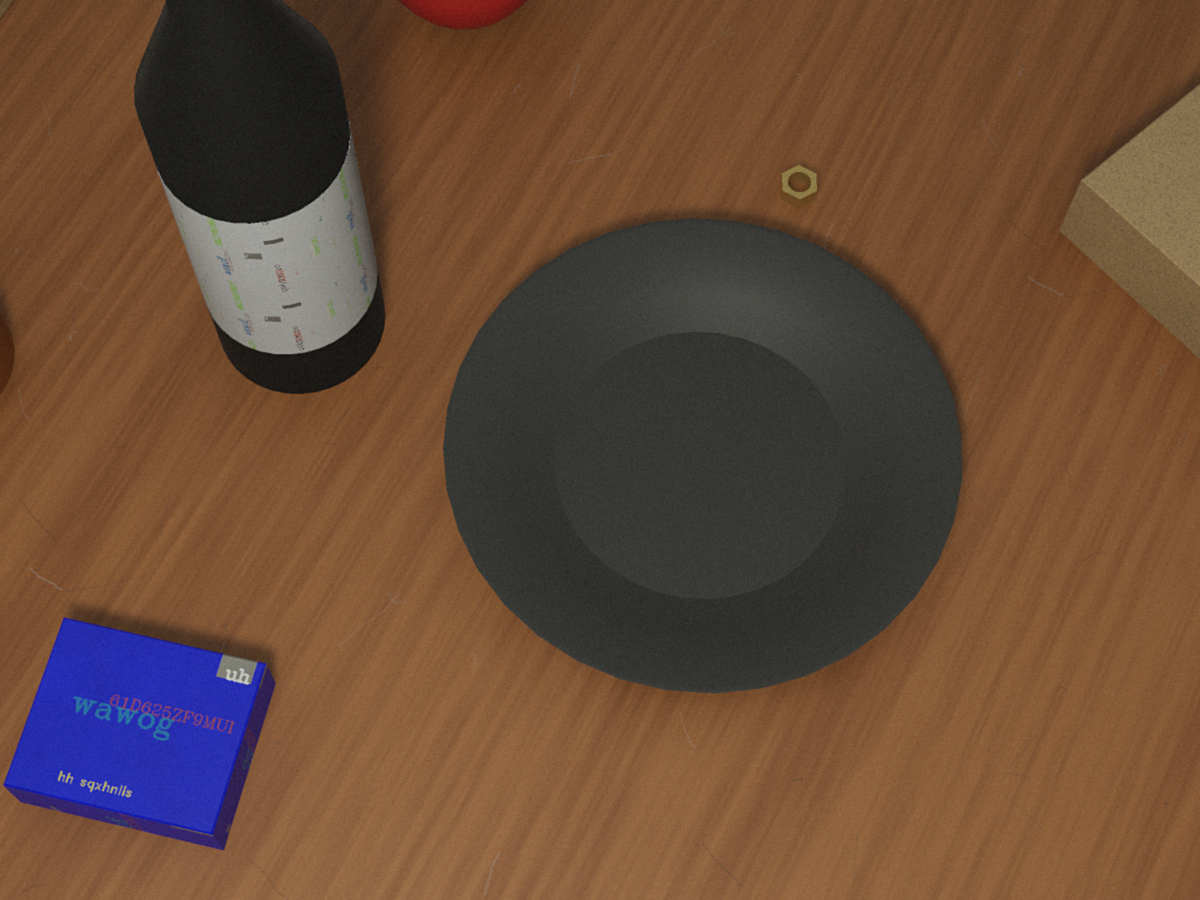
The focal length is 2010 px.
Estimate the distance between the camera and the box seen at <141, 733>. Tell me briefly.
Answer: Close to 80.4 cm.
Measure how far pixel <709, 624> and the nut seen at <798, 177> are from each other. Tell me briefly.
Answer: About 22.7 cm apart.
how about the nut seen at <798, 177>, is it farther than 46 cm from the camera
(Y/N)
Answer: Y
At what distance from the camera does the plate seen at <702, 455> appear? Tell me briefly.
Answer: About 88.2 cm from the camera.
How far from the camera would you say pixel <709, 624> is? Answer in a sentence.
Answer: I'd say 84.6 cm.
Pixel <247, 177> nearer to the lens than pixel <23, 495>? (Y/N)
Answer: Y
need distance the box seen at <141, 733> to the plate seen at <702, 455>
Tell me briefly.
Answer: Straight line: 26.6 cm.
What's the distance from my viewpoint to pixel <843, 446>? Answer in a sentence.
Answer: The camera is 88.4 cm from pixel <843, 446>.
